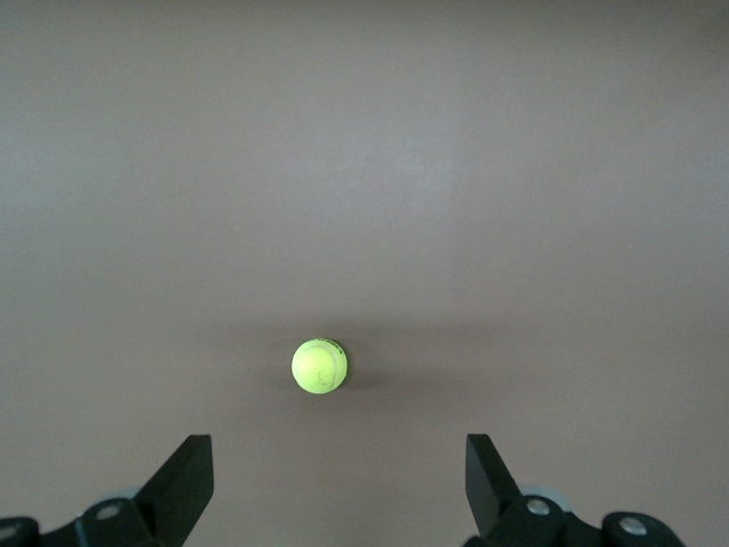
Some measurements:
Q: Guess how far the fuzzy yellow-green tennis ball is from the lens. [centimeters] Leave out the unit.
A: 50.5
Q: Can I get the width of the fuzzy yellow-green tennis ball, in centimeters? Leave out the unit.
A: 6.4
